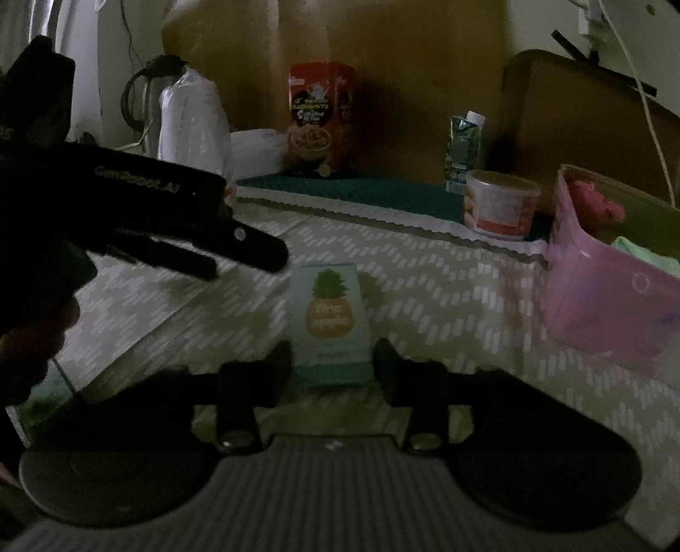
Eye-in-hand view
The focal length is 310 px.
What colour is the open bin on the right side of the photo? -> Pink
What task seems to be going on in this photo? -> Gripping a small carton
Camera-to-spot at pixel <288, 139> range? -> The spot at pixel <288, 139> sits about 46.6 centimetres away.
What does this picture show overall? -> A dim view of a black gripper around a small carton with a pineapple picture on a patterned tablecloth, with a pink bin, a round tub and a red box nearby.
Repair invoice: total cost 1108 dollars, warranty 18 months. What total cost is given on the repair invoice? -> The total cost is 1108 dollars.
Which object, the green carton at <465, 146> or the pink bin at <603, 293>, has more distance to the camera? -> It's the green carton.
